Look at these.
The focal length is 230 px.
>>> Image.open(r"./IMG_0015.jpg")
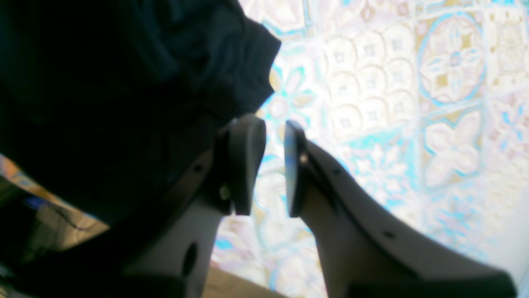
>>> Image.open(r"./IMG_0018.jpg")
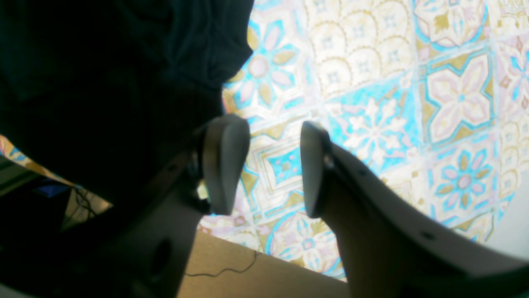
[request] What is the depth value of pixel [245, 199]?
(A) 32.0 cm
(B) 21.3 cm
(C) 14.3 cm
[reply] (B) 21.3 cm
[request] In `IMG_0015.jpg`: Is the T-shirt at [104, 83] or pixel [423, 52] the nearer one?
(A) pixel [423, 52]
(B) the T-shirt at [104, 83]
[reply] (B) the T-shirt at [104, 83]
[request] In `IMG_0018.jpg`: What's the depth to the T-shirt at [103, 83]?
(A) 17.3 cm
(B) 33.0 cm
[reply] (A) 17.3 cm
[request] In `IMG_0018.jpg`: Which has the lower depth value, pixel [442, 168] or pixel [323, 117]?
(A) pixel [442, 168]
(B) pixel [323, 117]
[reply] (B) pixel [323, 117]
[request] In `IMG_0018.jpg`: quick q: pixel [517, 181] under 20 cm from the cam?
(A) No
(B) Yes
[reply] (A) No
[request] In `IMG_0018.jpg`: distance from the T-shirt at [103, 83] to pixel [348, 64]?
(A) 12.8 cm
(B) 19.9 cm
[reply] (B) 19.9 cm
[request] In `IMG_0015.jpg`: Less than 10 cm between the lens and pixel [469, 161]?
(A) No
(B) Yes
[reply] (A) No
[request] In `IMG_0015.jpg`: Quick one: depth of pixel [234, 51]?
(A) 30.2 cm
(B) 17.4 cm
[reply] (B) 17.4 cm
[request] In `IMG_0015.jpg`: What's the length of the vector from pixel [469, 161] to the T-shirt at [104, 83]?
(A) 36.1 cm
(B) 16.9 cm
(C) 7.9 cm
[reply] (A) 36.1 cm
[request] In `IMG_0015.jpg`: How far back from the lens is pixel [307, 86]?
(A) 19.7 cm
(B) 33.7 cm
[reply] (A) 19.7 cm
